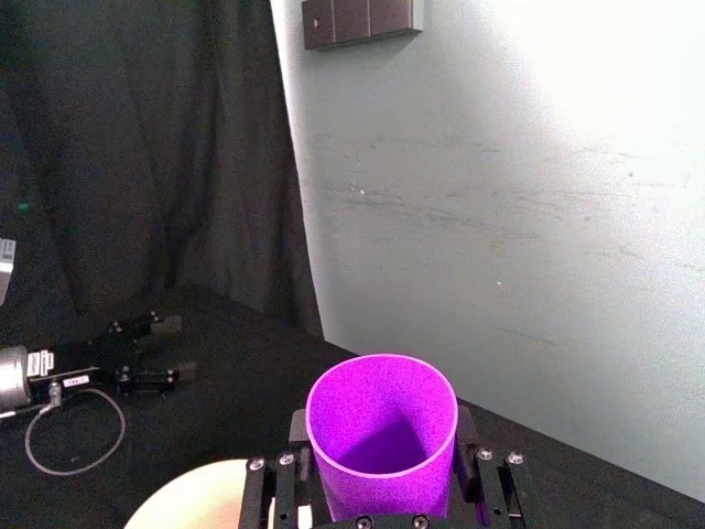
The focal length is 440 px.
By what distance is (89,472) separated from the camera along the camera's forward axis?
0.46 metres

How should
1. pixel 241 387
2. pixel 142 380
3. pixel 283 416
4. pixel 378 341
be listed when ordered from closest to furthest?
pixel 142 380 < pixel 283 416 < pixel 241 387 < pixel 378 341

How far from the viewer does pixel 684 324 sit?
23.76 inches

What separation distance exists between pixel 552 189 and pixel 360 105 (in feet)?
1.34

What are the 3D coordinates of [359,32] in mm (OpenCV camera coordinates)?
(14, -426, 788)

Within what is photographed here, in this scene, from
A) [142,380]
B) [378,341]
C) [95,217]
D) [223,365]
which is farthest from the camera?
[378,341]

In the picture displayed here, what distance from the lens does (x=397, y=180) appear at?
859 mm

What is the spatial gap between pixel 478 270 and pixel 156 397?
56.3 cm

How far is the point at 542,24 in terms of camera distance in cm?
61.9

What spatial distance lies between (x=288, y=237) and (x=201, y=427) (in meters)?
0.53

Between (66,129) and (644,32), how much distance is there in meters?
0.89

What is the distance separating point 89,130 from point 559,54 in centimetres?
78.4

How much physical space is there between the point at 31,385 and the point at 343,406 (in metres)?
0.39

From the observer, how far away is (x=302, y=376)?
598mm

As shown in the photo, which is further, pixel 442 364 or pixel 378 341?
pixel 378 341

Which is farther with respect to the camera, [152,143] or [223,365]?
[152,143]

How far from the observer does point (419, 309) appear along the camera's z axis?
0.92m

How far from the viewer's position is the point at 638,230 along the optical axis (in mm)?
608

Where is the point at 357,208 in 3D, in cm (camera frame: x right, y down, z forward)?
(1.3, -12.3, 95.0)

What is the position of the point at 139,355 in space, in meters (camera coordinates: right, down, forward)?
(-0.222, 0.095, 0.452)

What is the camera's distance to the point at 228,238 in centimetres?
99.9

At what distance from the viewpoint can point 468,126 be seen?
28.80 inches
